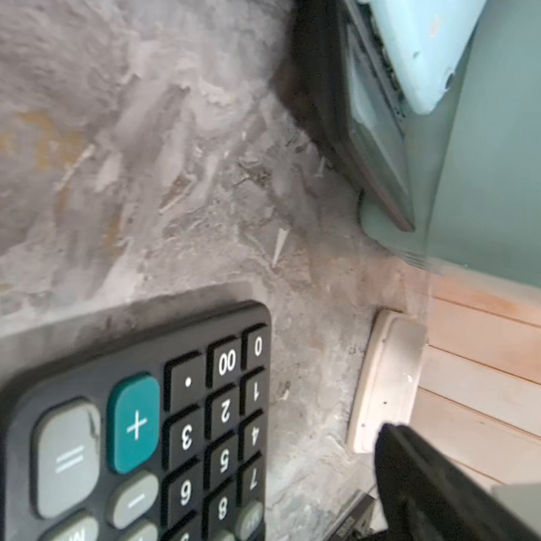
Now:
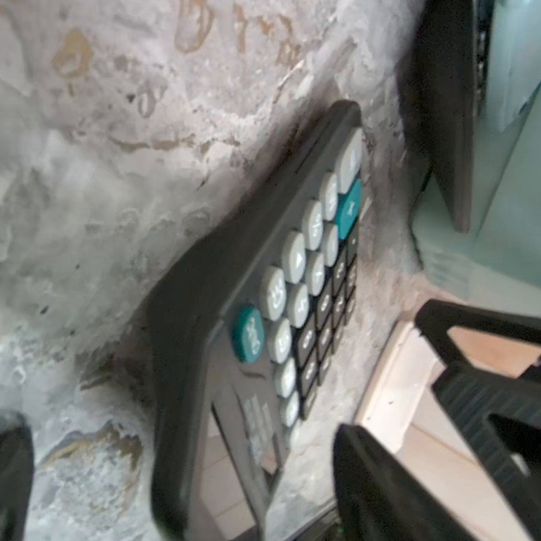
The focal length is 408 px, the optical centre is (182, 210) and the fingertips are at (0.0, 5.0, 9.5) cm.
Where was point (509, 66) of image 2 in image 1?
[411, 49]
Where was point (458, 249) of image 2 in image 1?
[411, 244]
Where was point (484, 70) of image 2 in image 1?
[386, 57]
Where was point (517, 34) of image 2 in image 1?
[404, 15]
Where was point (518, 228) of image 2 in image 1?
[469, 214]
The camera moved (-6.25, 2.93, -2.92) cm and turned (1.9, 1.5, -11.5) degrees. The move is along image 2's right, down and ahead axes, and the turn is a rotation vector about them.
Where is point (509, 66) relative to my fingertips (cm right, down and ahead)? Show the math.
Same point in image 1: (411, 49)
Lens distortion: small
With the camera's turn undone = (411, 49) rotated by (-1.9, -1.5, 11.5) degrees = (420, 113)
Disparity in x = 420 - 509 = -89 px
Pixels from centre = 420 - 182 = 238 px
Depth = (focal length * move right - pixels from centre * move ahead) / disparity = (408 * (-6.25) - 238 * (-2.92)) / (-89) = (-2550 - (-694.96)) / (-89) = -1855.04 / (-89) = 20.8 cm
Right of the camera: about 16.7 cm
Down from the camera: about -7.0 cm
From the fingertips = (right, down, depth) - fingertips = (16.7, -7.0, 20.8) - (0.0, 5.0, 9.5) = (16.7, -12.0, 11.3) cm
Between the fingers? no
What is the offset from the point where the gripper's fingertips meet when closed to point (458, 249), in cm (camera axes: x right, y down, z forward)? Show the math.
Same point in image 1: (411, 244)
Lens distortion: small
With the camera's turn undone = (411, 244) rotated by (-1.9, -1.5, 11.5) degrees = (386, 301)
Disparity in x = 386 - 458 = -72 px
Pixels from centre = 386 - 182 = 204 px
Depth = (focal length * move right - pixels from centre * move ahead) / disparity = (408 * (-6.25) - 204 * (-2.92)) / (-72) = (-2550 - (-595.68)) / (-72) = -1954.32 / (-72) = 27.1 cm
Right of the camera: about 18.4 cm
Down from the camera: about 2.4 cm
From the fingertips = (right, down, depth) - fingertips = (18.4, 2.4, 27.1) - (0.0, 5.0, 9.5) = (18.4, -2.6, 17.6) cm
Between the fingers? no
